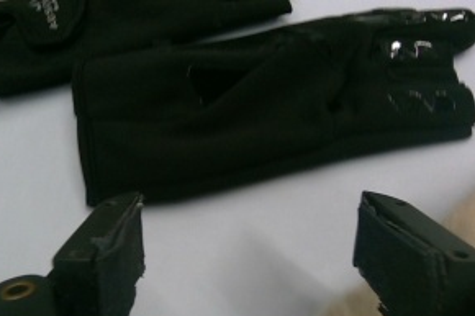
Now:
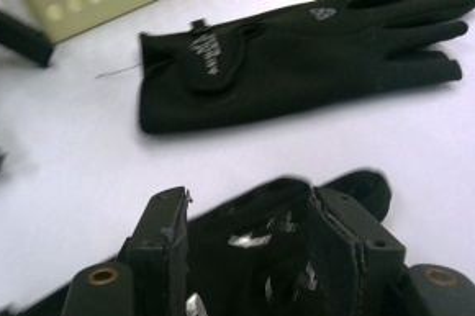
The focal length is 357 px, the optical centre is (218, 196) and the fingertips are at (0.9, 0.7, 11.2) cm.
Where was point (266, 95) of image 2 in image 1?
[110, 43]
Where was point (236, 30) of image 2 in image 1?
out of view
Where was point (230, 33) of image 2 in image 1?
out of view
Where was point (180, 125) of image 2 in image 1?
[27, 83]
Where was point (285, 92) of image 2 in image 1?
[129, 38]
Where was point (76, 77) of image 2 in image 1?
out of view
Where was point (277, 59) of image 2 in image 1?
[119, 8]
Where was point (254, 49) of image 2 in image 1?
[95, 2]
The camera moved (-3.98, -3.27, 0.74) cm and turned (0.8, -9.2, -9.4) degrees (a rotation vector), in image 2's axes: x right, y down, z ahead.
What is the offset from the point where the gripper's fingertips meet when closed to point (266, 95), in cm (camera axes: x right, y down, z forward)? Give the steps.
In image 1: (110, 43)
Lens distortion: small
With the camera's turn undone = (110, 43) rotated by (-0.8, 9.2, 9.4) degrees = (195, 43)
Disparity in x = 195 - 266 = -71 px
Pixels from centre = 195 - 218 = -23 px
Depth = (focal length · move right - pixels from centre · move ahead) / disparity = (357 · (-3.98) - (-23) · 0.74) / (-71) = (-1420.86 - (-17.02)) / (-71) = -1403.84 / (-71) = 19.8 cm
Right of the camera = (x - centre x) · depth / focal length = (266 - 218) · 19.8 / 357 = 2.7 cm
Down from the camera = (y - centre y) · depth / focal length = (95 - 196) · 19.8 / 357 = -5.6 cm
From the fingertips = (right, down, depth) - fingertips = (2.7, -5.6, 19.8) - (0.9, 0.7, 11.2) = (1.8, -6.3, 8.6) cm
Between the fingers? no
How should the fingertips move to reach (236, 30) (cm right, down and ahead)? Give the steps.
In image 1: out of view, so can't triangulate
Depth ≈ 21.6 cm
Right of the camera = (x - centre x) · depth / focal length = (236 - 218) · 21.6 / 357 = 1.1 cm
Down from the camera = (y - centre y) · depth / focal length = (30 - 196) · 21.6 / 357 = -10.0 cm
From the fingertips = (right, down, depth) - fingertips = (1.1, -10.0, 21.6) - (0.9, 0.7, 11.2) = (0.2, -10.7, 10.4) cm
Between the fingers? no
